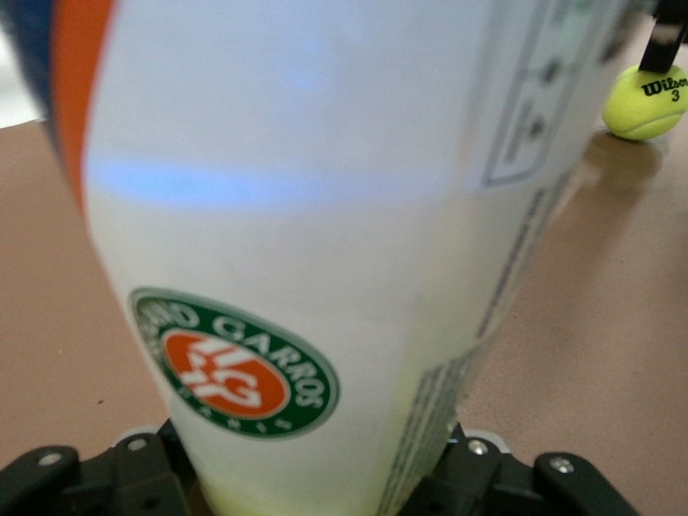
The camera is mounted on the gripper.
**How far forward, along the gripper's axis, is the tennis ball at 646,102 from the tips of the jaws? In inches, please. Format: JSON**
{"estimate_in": 8.1}

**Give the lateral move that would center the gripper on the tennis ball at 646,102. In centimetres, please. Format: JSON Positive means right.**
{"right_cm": 26.5}

